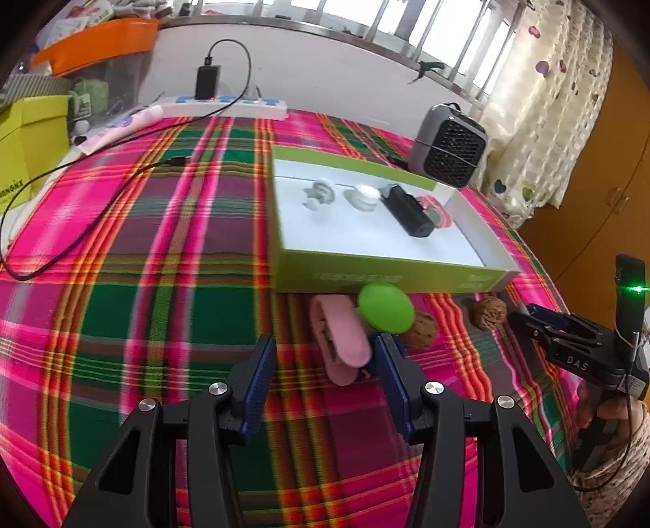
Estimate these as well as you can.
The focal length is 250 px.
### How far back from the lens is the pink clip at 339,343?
about 4.5 in

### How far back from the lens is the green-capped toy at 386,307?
about 5.1 in

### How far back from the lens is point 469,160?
about 12.4 in

